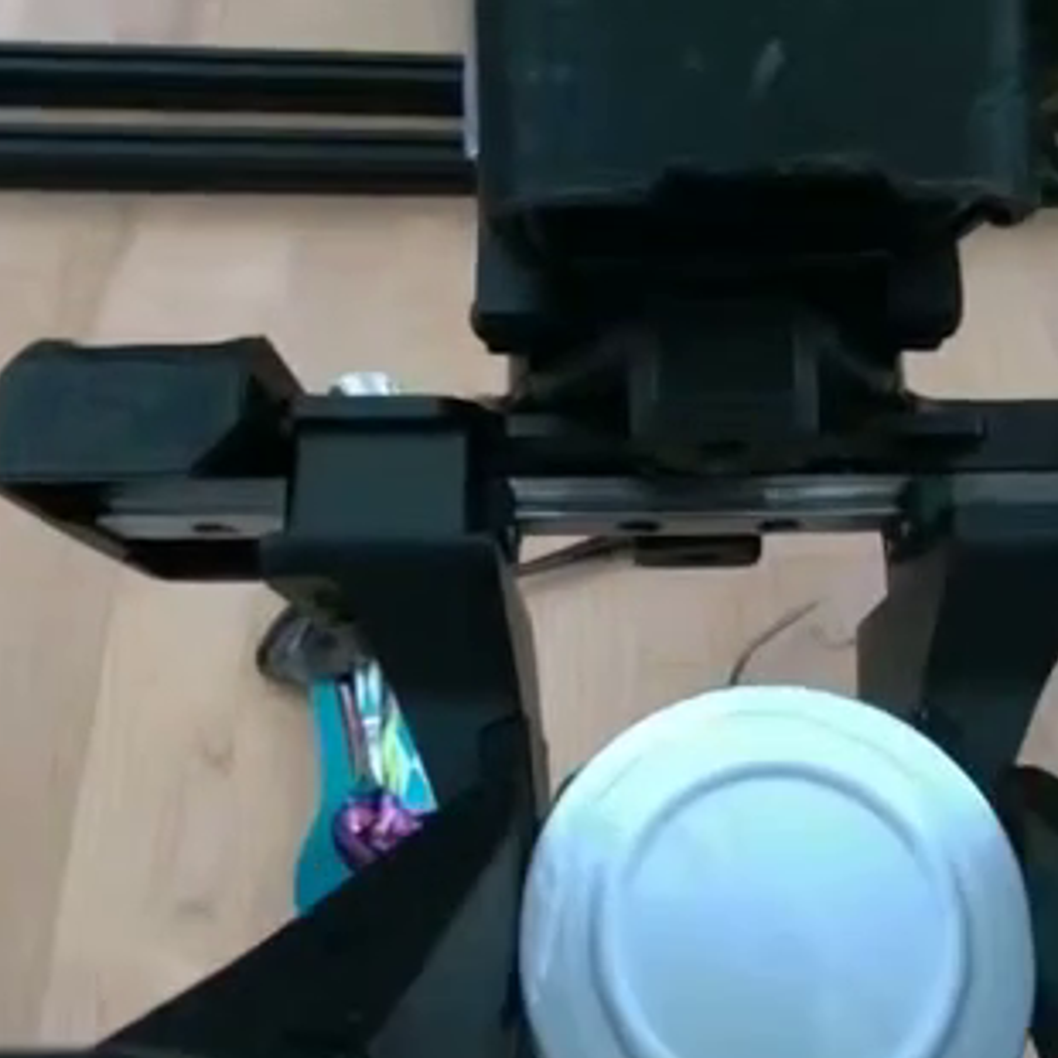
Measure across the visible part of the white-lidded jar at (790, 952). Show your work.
Physical size ≈ 4.3 cm
Edges: (523, 952), (1032, 952)
Apparent size = 1032 - 523 = 509 px
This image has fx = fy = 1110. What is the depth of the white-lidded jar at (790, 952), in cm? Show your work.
Depth = focal length · physical size / apparent size = 1110 · 4.3 / 509 = 9.4 cm
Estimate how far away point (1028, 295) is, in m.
0.492
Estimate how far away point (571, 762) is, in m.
0.369
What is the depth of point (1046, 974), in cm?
9.2
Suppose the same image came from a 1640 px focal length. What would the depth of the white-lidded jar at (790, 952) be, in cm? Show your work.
Depth = focal length · physical size / apparent size = 1640 · 4.3 / 509 = 13.9 cm
